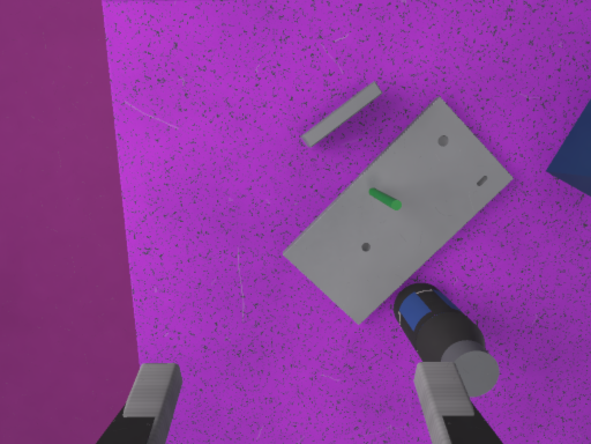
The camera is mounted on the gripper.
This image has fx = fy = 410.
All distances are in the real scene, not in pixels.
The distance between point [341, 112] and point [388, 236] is 10.5 centimeters.
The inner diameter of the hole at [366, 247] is 0.7 centimeters.
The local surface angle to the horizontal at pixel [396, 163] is 0°.
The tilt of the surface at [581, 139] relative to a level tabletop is 90°.
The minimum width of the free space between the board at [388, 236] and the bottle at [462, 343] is 0.7 centimeters.
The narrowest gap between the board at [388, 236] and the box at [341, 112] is 3.4 centimeters.
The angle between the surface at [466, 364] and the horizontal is 0°.
